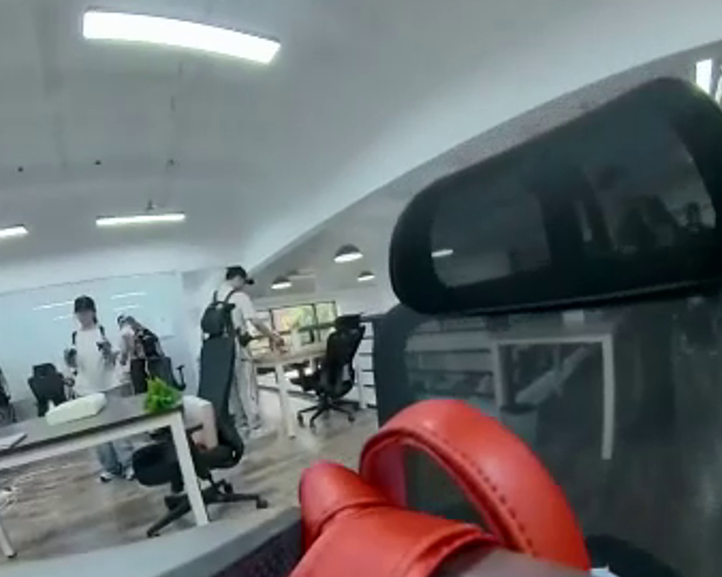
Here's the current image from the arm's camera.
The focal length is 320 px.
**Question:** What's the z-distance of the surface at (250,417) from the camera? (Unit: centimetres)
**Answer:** 291.2 centimetres.

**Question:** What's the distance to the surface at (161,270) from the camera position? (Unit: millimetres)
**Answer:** 5016 millimetres.

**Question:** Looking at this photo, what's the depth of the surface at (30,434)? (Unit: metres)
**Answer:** 0.817 metres.

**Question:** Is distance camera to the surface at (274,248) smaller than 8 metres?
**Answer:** Yep.

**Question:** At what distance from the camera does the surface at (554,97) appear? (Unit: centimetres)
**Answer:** 188.3 centimetres.

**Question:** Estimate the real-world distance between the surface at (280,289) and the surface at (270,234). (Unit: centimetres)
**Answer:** 165.9 centimetres.

